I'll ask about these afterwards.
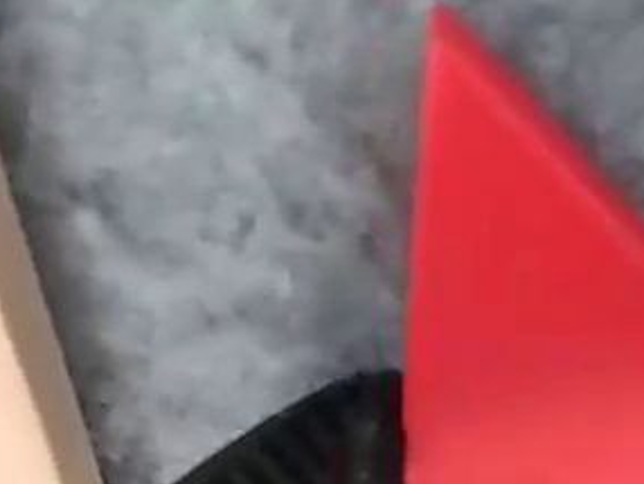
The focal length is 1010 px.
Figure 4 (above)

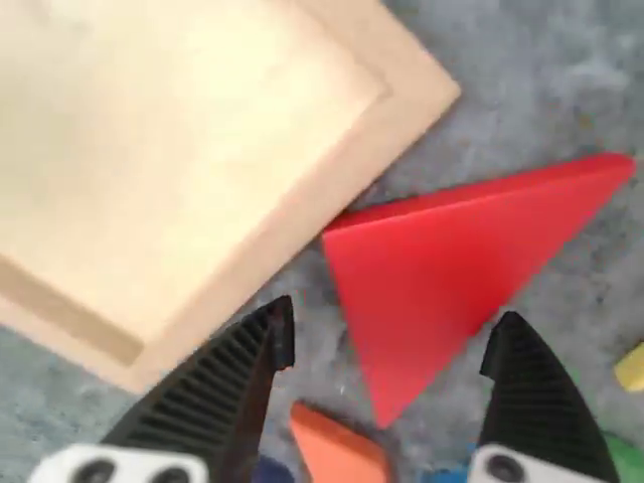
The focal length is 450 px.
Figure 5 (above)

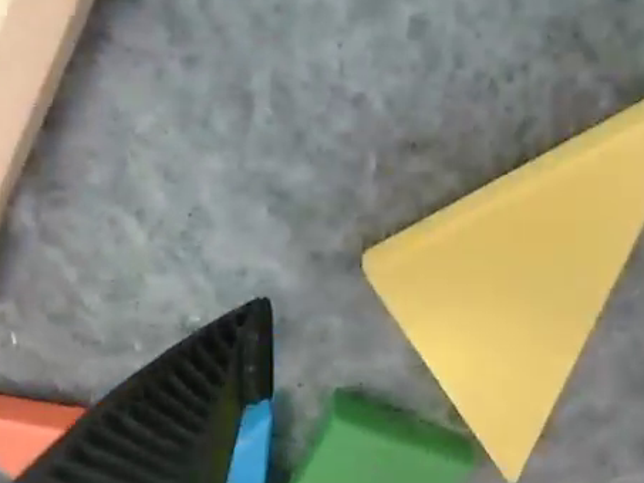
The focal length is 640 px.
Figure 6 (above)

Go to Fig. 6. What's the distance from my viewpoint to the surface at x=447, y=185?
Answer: 0.133 meters.
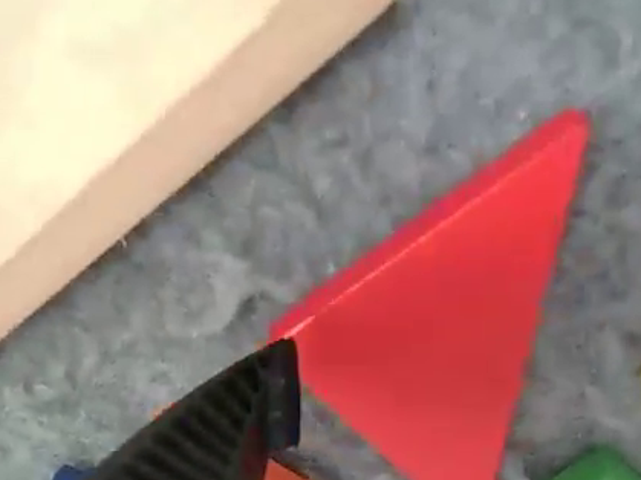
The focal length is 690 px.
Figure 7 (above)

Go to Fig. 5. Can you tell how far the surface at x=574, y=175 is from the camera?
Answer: 0.102 meters.
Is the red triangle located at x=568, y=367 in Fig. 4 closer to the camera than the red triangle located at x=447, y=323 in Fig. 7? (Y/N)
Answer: Y.
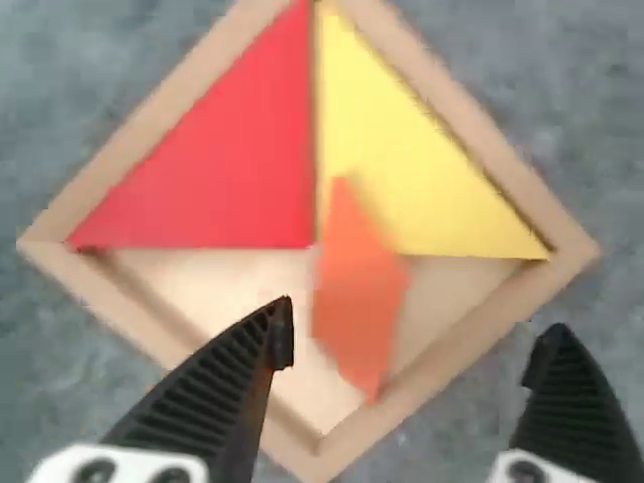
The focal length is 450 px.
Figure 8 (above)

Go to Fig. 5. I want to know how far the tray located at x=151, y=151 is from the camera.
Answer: 0.110 meters.
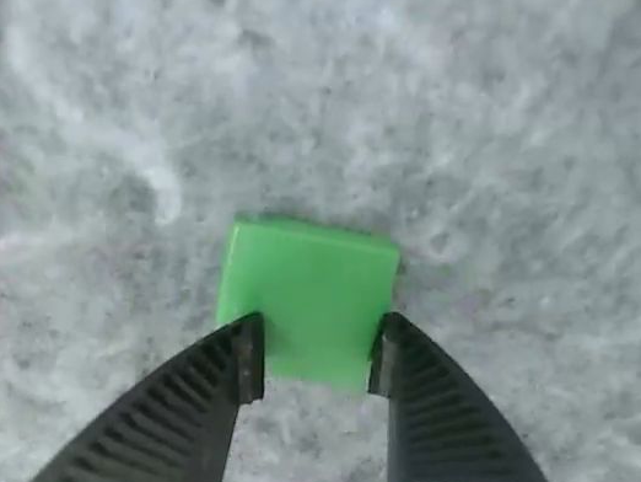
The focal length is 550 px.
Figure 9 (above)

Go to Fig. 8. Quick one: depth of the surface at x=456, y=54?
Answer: 0.134 meters.
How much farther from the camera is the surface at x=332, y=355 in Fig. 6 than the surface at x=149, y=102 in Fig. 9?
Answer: 0.044 meters.
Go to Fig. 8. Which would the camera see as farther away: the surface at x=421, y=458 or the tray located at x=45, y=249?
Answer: The surface at x=421, y=458.
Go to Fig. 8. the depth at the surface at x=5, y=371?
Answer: 0.147 meters.
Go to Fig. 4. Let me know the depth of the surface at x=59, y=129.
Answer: 0.106 meters.
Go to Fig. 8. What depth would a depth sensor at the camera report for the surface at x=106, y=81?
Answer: 0.130 meters.
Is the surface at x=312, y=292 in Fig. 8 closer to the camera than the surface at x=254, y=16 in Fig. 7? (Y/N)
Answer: N.
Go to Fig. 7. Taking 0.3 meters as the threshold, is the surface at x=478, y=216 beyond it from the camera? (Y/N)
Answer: N.
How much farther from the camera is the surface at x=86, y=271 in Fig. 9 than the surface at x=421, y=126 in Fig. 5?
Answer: 0.021 meters.
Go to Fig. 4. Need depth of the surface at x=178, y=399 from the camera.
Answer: 0.124 meters.
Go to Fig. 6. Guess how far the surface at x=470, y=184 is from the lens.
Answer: 0.133 meters.
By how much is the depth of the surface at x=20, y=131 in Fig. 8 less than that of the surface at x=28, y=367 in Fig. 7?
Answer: 0.023 meters.
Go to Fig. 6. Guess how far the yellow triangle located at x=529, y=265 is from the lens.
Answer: 0.134 meters.
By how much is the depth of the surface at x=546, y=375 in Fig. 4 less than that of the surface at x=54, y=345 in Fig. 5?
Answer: 0.024 meters.
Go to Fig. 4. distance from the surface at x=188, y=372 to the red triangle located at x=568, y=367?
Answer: 0.044 meters.
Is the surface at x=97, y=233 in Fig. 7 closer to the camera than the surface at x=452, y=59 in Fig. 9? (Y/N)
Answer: N.
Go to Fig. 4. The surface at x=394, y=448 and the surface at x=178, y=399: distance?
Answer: 0.027 meters.
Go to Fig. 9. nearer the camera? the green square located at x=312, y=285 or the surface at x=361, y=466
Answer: The green square located at x=312, y=285.
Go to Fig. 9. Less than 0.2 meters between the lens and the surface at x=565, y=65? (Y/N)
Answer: Y.
